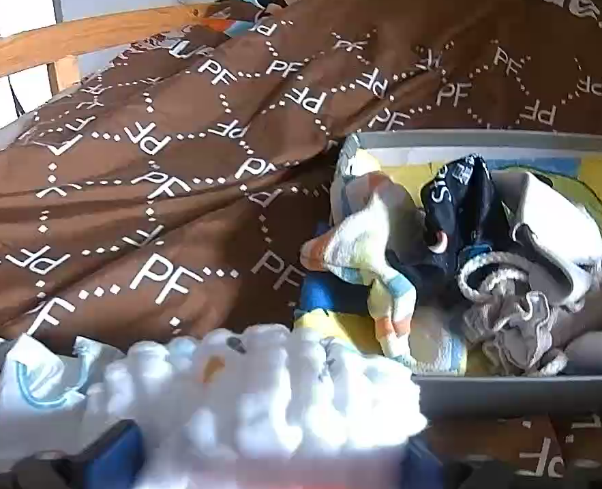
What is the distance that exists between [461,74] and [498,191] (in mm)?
278

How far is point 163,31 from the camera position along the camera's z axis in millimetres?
854

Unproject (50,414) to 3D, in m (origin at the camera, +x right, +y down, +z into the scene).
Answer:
(-0.092, 0.060, 0.161)

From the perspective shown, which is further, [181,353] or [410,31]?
[410,31]

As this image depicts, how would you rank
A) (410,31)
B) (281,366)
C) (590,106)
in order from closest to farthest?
(281,366) → (590,106) → (410,31)

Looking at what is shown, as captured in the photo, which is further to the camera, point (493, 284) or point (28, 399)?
point (493, 284)

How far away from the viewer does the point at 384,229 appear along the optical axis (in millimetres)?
253

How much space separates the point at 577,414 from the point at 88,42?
0.78 m

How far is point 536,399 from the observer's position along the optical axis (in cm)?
21.0

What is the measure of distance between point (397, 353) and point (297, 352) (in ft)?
0.37

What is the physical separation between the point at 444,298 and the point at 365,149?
8.02 inches

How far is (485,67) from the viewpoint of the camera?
47.0cm

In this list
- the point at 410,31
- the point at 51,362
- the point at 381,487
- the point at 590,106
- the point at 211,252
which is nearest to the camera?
the point at 381,487

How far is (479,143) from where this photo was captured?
41.4 cm

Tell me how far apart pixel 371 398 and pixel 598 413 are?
6.23 inches

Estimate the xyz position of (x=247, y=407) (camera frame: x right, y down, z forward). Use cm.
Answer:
(-1.4, 4.2, 12.6)

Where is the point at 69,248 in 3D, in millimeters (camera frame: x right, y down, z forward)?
(-154, 0, 315)

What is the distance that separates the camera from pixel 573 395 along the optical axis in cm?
20.5

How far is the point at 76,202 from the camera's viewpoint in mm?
325

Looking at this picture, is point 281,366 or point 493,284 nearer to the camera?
point 281,366

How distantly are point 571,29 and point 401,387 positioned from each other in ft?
1.75

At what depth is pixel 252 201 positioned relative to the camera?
1.191 feet

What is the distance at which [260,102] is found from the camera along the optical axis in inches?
18.35
